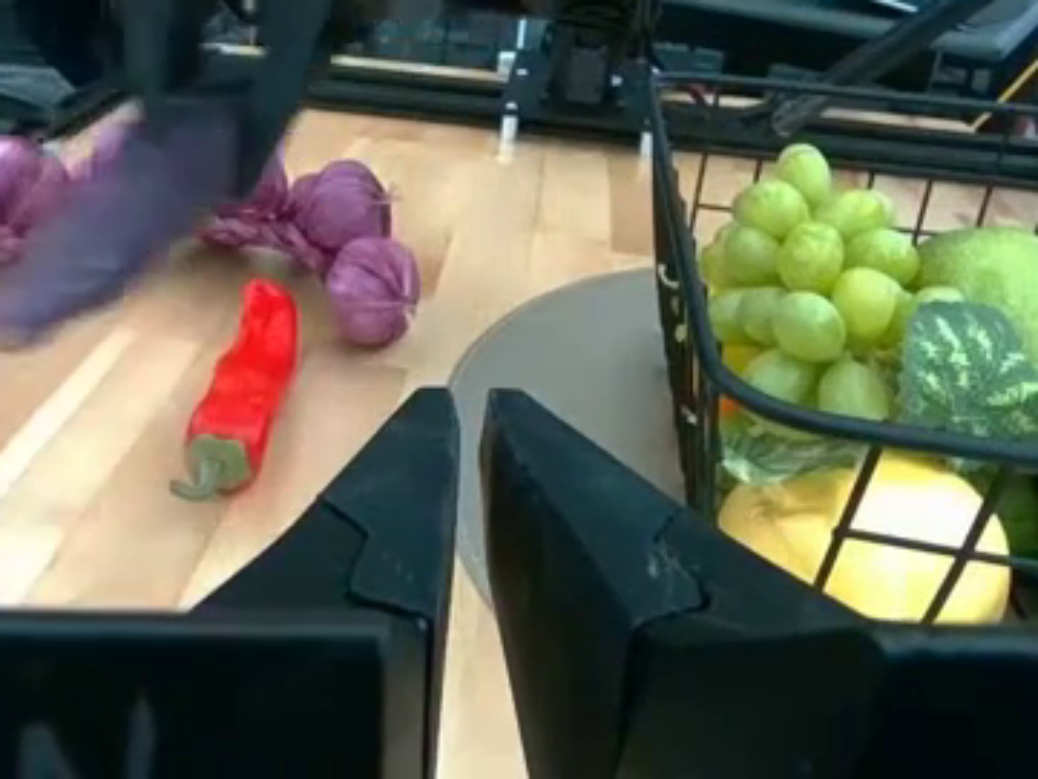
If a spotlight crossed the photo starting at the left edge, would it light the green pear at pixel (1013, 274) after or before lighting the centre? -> after
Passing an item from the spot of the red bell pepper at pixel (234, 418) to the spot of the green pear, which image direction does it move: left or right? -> right
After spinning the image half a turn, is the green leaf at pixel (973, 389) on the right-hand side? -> no
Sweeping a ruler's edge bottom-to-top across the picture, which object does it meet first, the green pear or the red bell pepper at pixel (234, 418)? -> the red bell pepper
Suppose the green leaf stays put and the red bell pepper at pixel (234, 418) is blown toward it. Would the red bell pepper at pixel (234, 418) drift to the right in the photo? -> yes
